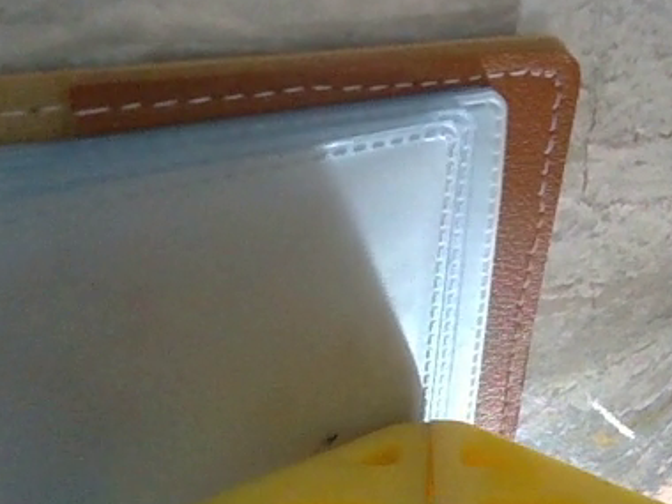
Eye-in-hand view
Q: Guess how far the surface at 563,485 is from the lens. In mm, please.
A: Somewhere near 71 mm.
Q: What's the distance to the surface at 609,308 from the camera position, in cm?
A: Approximately 12.3 cm.
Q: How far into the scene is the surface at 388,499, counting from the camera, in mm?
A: Maybe 71 mm.
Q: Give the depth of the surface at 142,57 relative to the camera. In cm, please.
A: It's roughly 6.4 cm from the lens.
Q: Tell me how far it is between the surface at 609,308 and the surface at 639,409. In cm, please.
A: My estimate is 3.9 cm.
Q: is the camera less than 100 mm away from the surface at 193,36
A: yes
